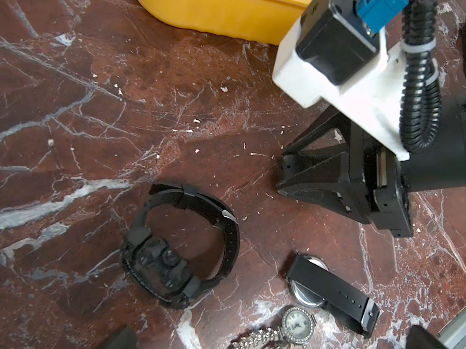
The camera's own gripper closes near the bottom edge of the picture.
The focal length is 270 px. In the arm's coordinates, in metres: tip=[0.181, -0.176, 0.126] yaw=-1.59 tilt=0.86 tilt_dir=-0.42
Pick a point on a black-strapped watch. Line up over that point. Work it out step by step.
Black-strapped watch: at (162, 273)
Spot straight below the gripper: (208, 309)
Offset right in the picture ≈ -0.036 m
Offset up in the picture ≈ 0.023 m
Picture right, in the arm's axes = (cos(yaw), sin(yaw)) = (cos(-1.59), sin(-1.59)) = (-0.019, -1.000)
Picture up, in the arm's axes = (-sin(yaw), cos(yaw)) = (1.000, -0.019)
Move = offset right · picture right + offset up · picture up = -0.036 · (-0.019, -1.000) + 0.023 · (1.000, -0.019) = (0.024, 0.036) m
Target = tip + move = (0.181, -0.176) + (0.024, 0.036) = (0.205, -0.140) m
Distance to move = √(0.024² + 0.036²) = 0.043 m
Lined up before the move (within 0.02 m)? 0.043 ≥ 0.02, so no
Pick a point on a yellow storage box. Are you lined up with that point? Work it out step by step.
Yellow storage box: at (205, 1)
Spot straight below the gripper: (208, 309)
Offset right in the picture ≈ -0.026 m
Offset up in the picture ≈ 0.217 m
Picture right, in the arm's axes = (cos(yaw), sin(yaw)) = (cos(-1.59), sin(-1.59)) = (-0.019, -1.000)
Picture up, in the arm's axes = (-sin(yaw), cos(yaw)) = (1.000, -0.019)
Move = offset right · picture right + offset up · picture up = -0.026 · (-0.019, -1.000) + 0.217 · (1.000, -0.019) = (0.217, 0.022) m
Target = tip + move = (0.181, -0.176) + (0.217, 0.022) = (0.398, -0.154) m
Distance to move = √(0.217² + 0.022²) = 0.218 m
Lined up (within 0.02 m)? 0.218 ≥ 0.02, so no
